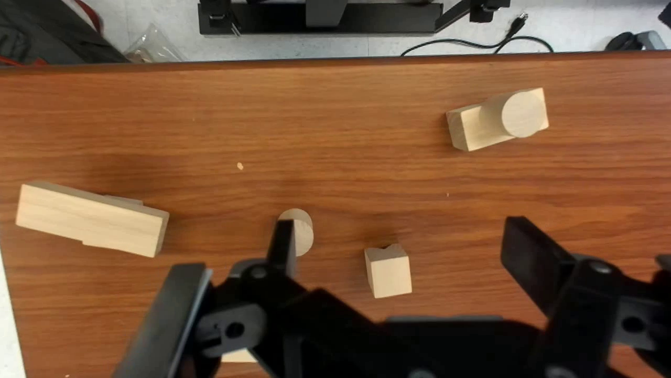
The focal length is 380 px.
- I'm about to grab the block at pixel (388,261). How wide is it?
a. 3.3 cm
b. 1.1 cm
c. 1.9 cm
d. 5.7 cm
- a
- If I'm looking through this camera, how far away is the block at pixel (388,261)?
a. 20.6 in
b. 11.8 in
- b
